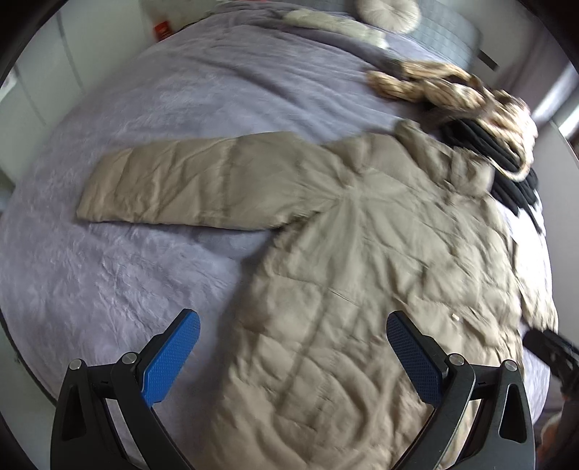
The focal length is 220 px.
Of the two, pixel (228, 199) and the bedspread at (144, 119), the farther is the bedspread at (144, 119).
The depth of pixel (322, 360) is 8 in.
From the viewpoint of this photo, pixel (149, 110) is 14 in away.
